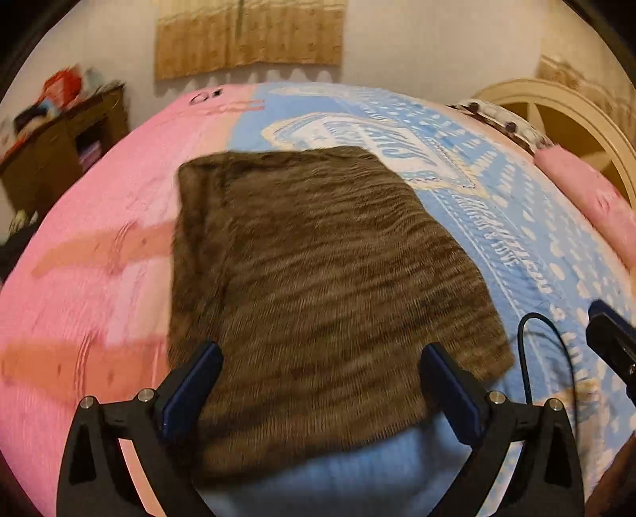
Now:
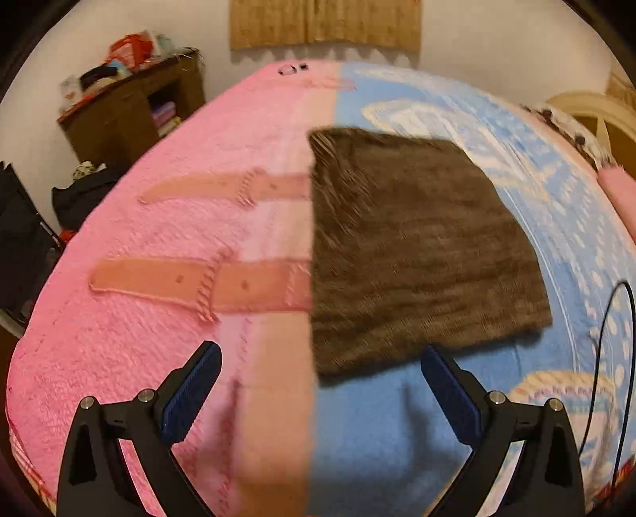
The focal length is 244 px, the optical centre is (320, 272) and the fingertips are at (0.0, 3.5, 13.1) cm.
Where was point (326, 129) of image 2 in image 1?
[196, 161]
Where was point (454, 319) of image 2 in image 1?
[359, 404]
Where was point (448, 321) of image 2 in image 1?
[349, 410]
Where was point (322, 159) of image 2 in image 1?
[182, 202]
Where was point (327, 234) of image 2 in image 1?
[177, 315]
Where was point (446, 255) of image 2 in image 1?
[341, 310]
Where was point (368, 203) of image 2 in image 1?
[232, 258]
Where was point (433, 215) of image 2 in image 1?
[323, 255]
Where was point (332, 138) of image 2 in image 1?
[201, 171]
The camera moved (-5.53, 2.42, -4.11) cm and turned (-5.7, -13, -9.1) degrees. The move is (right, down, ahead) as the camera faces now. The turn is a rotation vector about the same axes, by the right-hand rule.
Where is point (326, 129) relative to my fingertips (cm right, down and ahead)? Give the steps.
Match in image 1: (196, 161)
Lens distortion: too large to triangulate
Depth by eye ≈ 21.7 cm
Right of the camera ≈ 0.7 cm
Down from the camera ≈ -14.5 cm
From the fingertips = (right, down, depth) − fingertips = (0.7, -14.5, 21.7) − (0.0, 3.5, 13.1) = (0.7, -18.0, 8.6) cm
Would closing now pinch that exact spot? no
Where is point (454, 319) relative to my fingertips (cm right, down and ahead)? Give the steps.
Match in image 1: (359, 404)
Lens distortion: too large to triangulate
Depth by eye ≈ 14.1 cm
Right of the camera ≈ 8.8 cm
Down from the camera ≈ 3.1 cm
From the fingertips = (right, down, depth) − fingertips = (8.8, 3.1, 14.1) − (0.0, 3.5, 13.1) = (8.8, -0.4, 1.0) cm
Would closing now pinch that exact spot? no
